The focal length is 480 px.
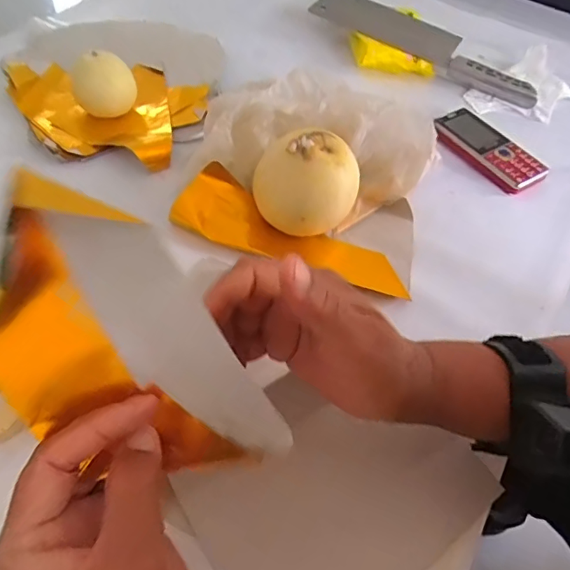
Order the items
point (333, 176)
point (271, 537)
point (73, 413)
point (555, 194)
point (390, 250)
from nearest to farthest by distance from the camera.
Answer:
point (73, 413) < point (271, 537) < point (333, 176) < point (390, 250) < point (555, 194)

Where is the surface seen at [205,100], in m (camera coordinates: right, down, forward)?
(-0.084, -0.194, 0.506)

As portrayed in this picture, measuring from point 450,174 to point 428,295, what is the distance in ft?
0.510

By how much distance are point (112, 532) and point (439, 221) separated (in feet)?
1.220

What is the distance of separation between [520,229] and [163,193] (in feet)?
1.087

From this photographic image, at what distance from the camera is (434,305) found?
0.392m

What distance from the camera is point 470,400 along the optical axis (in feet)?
0.892

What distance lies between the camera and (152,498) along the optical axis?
7.28 inches

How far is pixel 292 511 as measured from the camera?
302mm

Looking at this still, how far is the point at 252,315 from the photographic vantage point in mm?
276

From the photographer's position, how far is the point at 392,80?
22.12 inches

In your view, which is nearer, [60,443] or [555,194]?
[60,443]

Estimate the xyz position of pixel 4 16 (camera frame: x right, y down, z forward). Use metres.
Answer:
(-1.095, -1.050, 1.887)

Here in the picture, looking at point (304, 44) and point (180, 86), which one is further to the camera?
point (304, 44)

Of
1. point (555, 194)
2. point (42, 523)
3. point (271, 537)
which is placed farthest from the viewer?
point (555, 194)

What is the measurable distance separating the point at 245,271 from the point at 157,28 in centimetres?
46.2

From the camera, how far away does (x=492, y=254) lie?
43.5 centimetres

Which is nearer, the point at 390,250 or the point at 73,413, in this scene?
the point at 73,413

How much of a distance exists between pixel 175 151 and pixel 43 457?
0.344 m

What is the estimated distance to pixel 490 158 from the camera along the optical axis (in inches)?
18.81

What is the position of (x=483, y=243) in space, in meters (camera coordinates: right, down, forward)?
(0.182, -0.038, 0.442)

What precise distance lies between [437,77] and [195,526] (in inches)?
20.44

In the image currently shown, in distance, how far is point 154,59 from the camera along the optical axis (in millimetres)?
549
